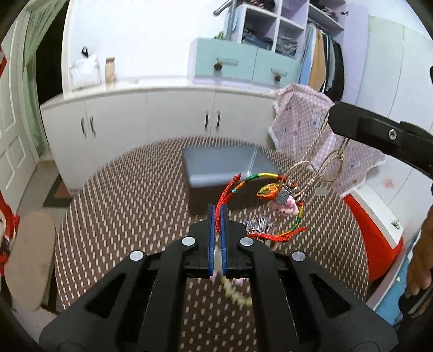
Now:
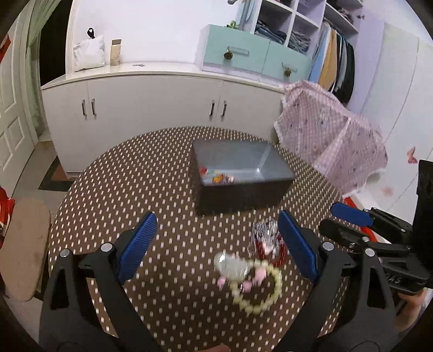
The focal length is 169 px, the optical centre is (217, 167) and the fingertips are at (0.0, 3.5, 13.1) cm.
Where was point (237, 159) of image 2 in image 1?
[226, 163]
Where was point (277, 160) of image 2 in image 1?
[264, 161]
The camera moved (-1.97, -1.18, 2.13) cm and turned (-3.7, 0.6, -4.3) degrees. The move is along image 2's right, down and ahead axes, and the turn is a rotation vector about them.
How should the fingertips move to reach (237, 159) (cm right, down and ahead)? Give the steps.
Same point in image 1: (226, 163)
Lens distortion: small
Without the rotation = (226, 163) rotated by (3.7, -0.6, 4.3) degrees = (225, 153)
Shift in x = 225 - 237 = -12 px
Pixels from centre = 225 - 217 = 8 px
Depth = (focal length * move right - pixels from centre * move ahead) / shift = (169 * (-1.97) - 8 * 2.13) / (-12) = (-332.93 - 17.04) / (-12) = -349.97 / (-12) = 29.2 cm
Right of the camera = (x - centre x) * depth / focal length = (237 - 217) * 29.2 / 169 = 3.5 cm
Down from the camera = (y - centre y) * depth / focal length = (159 - 167) * 29.2 / 169 = -1.4 cm
Offset = (right, down, depth) - fingertips = (3.5, -1.4, 29.2) - (0.0, 3.5, 13.1) = (3.5, -4.9, 16.1) cm
If I closed now, would that point be between the fingertips? no
